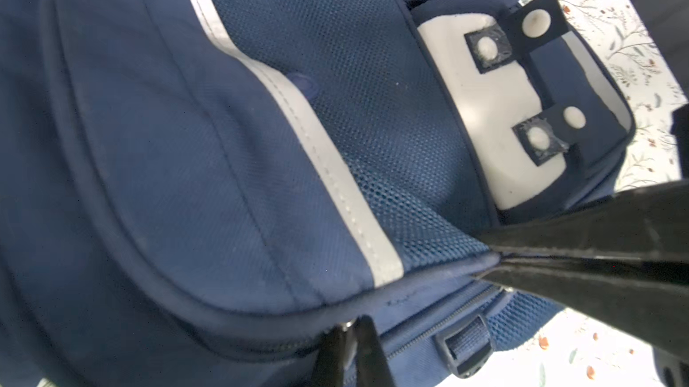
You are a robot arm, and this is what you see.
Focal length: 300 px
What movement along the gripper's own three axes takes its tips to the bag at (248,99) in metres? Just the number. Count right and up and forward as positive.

-0.029, 0.063, 0.028

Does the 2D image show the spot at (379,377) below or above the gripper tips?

below

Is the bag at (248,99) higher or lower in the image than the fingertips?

higher

